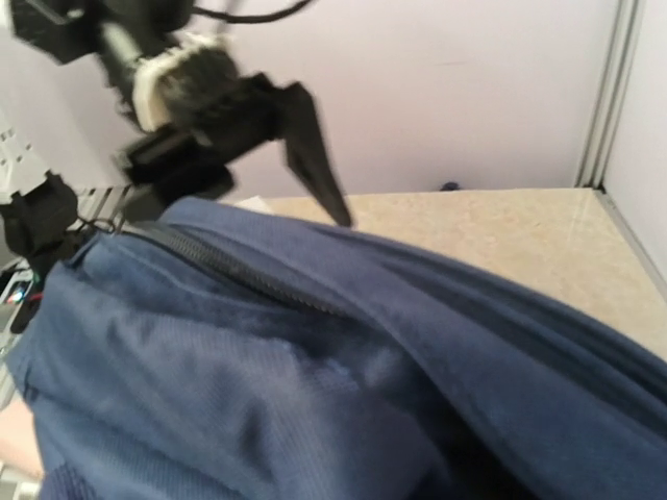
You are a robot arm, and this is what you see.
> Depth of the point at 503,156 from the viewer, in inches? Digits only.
31.5
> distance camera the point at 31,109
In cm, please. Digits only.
74.0
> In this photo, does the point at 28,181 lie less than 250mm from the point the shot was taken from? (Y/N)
N
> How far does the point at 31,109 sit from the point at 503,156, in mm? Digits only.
736
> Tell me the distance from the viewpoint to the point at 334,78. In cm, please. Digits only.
71.8
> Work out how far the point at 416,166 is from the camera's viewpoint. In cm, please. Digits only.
81.0
